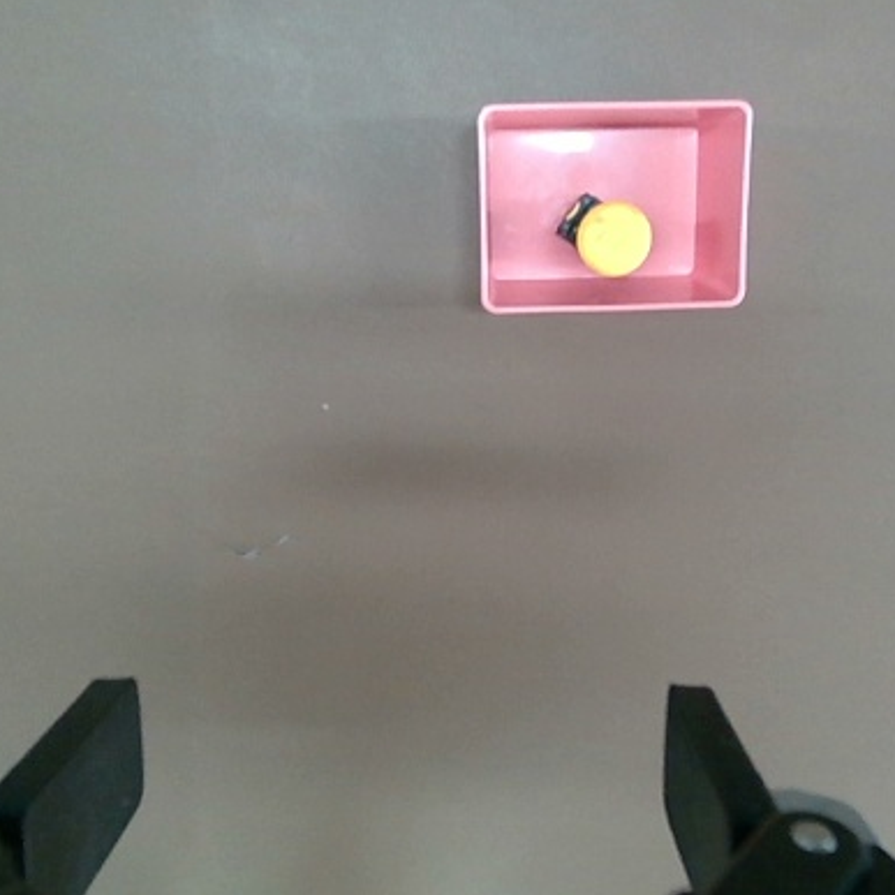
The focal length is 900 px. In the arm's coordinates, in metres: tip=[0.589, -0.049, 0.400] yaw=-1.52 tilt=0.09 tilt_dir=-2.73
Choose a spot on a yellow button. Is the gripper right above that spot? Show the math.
Yellow button: at (616, 239)
Where the gripper would land: (425, 350)
Error right in the image ≈ 0.102 m
Error up in the image ≈ 0.071 m
Image right, in the arm's axes = (cos(yaw), sin(yaw)) = (cos(-1.52), sin(-1.52)) = (0.051, -0.999)
Image up, in the arm's axes = (-sin(yaw), cos(yaw)) = (0.999, 0.051)
Move = error right · image right + error up · image up = 0.102 · (0.051, -0.999) + 0.071 · (0.999, 0.051) = (0.076, -0.098) m
New position = tip + move = (0.589, -0.049) + (0.076, -0.098) = (0.665, -0.147) m
Length of the move = √(0.076² + (-0.098)²) = 0.124 m
Lined up (within 0.02 m)? 0.124 ≥ 0.02, so no
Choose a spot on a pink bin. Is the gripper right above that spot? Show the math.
Pink bin: at (667, 158)
Where the gripper would land: (425, 350)
Error right in the image ≈ 0.148 m
Error up in the image ≈ 0.115 m
Image right, in the arm's axes = (cos(yaw), sin(yaw)) = (cos(-1.52), sin(-1.52)) = (0.051, -0.999)
Image up, in the arm's axes = (-sin(yaw), cos(yaw)) = (0.999, 0.051)
Move = error right · image right + error up · image up = 0.148 · (0.051, -0.999) + 0.115 · (0.999, 0.051) = (0.122, -0.142) m
New position = tip + move = (0.589, -0.049) + (0.122, -0.142) = (0.711, -0.191) m
Length of the move = √(0.122² + (-0.142)²) = 0.187 m
Lined up (within 0.02 m)? 0.187 ≥ 0.02, so no
